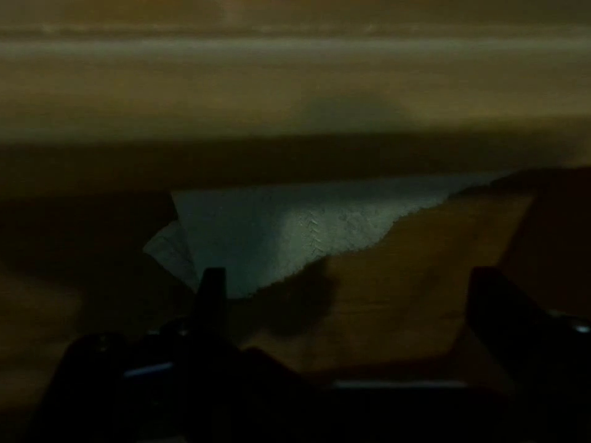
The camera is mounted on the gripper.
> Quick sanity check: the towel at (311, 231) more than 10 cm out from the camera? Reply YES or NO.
YES
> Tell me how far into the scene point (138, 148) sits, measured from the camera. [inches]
3 in
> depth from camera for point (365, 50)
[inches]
4 in
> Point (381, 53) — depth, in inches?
4 in
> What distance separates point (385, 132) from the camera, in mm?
81 mm
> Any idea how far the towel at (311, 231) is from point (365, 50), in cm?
18 cm
